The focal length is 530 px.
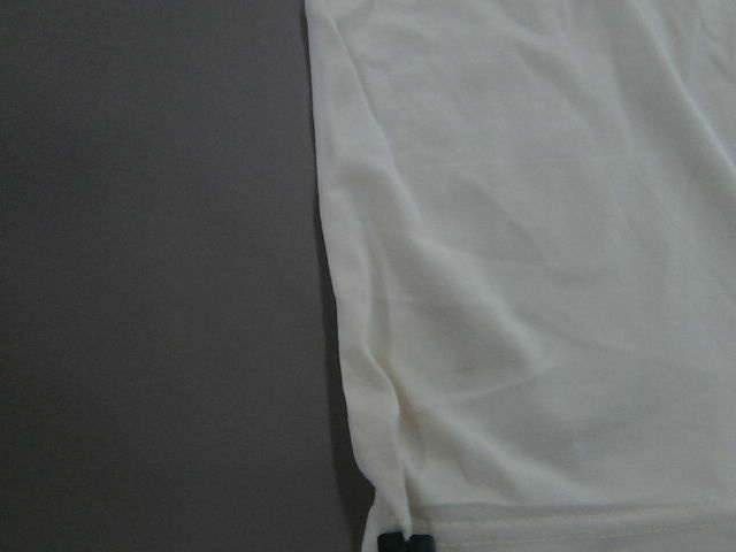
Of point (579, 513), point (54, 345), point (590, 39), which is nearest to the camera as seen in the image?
point (54, 345)

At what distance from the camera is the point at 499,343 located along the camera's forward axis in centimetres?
17.6

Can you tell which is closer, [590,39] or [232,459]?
[232,459]

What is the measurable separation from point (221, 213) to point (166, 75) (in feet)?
0.152

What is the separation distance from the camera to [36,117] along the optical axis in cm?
15.7

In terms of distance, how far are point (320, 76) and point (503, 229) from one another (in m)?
0.079

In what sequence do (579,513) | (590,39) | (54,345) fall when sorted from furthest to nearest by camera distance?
(590,39), (579,513), (54,345)

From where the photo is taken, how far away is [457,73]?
18.4 cm

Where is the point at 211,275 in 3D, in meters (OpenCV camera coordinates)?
(-0.048, -0.001, 0.162)

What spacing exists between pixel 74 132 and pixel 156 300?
56mm

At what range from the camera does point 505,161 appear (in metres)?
0.184

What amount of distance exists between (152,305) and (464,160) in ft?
0.360

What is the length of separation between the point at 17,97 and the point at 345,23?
0.103 metres

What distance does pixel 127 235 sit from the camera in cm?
15.9

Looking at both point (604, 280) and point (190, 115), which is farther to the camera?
point (604, 280)

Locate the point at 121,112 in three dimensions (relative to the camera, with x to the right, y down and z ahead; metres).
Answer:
(-0.075, -0.051, 0.162)

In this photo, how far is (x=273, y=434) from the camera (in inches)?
6.32

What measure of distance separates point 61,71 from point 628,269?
0.195m

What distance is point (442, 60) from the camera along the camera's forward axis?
0.601 feet

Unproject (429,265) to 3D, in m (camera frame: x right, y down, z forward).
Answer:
(0.020, -0.005, 0.174)

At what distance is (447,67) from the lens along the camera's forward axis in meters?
0.183

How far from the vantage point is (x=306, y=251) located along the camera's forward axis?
0.168 m

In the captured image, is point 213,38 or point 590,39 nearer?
point 213,38
